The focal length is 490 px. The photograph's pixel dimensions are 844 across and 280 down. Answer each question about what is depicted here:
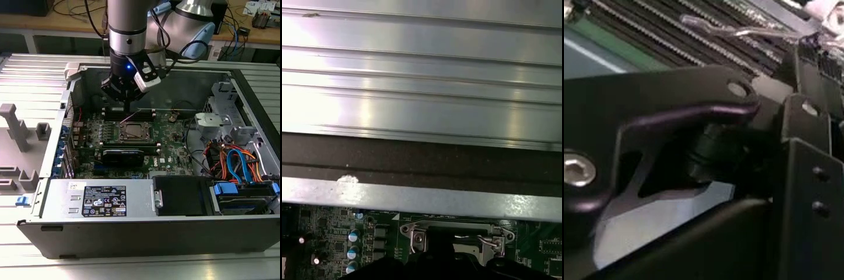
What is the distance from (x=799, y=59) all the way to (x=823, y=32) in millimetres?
55

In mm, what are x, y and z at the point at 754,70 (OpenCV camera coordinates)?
(22, -30, 206)

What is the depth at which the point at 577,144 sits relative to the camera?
7.9 cm

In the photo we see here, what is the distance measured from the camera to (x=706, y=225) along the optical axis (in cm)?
8.2

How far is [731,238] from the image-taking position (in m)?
0.080

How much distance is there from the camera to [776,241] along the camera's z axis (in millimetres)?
74

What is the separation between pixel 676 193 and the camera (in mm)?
111

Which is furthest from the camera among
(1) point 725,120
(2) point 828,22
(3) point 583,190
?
(2) point 828,22

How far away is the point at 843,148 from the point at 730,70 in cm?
3.3

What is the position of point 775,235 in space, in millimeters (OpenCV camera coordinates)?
(11, 15, 77)

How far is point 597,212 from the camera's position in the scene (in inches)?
2.88

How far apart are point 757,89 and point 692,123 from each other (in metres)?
0.031

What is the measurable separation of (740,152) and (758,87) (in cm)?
2.3

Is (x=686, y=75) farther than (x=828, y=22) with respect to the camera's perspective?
No

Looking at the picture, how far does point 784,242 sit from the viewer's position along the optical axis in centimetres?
7.3

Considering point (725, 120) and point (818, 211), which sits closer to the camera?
point (818, 211)

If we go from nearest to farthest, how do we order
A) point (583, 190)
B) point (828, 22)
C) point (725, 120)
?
point (583, 190)
point (725, 120)
point (828, 22)

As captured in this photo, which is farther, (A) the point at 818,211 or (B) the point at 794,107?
(B) the point at 794,107

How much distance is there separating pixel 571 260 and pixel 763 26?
0.143 meters

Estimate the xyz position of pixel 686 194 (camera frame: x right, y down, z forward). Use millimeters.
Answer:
(-4, 12, 114)

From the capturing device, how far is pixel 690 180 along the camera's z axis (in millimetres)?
110

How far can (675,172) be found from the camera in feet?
0.356
